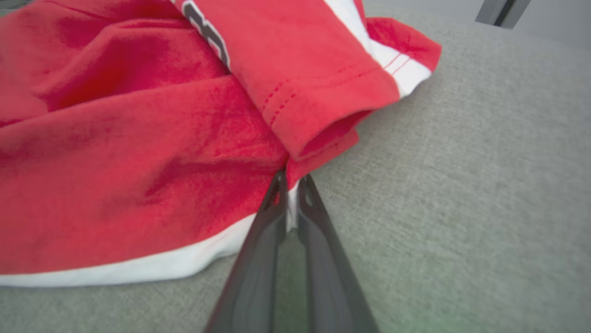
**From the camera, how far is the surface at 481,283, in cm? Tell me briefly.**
Close to 8.8 centimetres.

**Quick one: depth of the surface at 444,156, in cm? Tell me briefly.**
It's roughly 12.5 centimetres from the lens.

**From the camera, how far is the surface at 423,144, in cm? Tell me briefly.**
13.1 centimetres or so.

